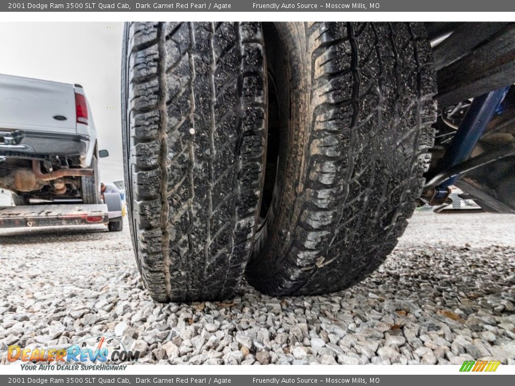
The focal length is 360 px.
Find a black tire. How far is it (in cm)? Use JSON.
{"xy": [193, 153], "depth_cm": 59.9}
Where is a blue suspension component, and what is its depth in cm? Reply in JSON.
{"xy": [470, 131], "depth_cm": 85.9}
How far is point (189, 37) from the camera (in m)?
0.584
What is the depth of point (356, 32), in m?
0.593
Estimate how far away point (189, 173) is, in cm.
60.4
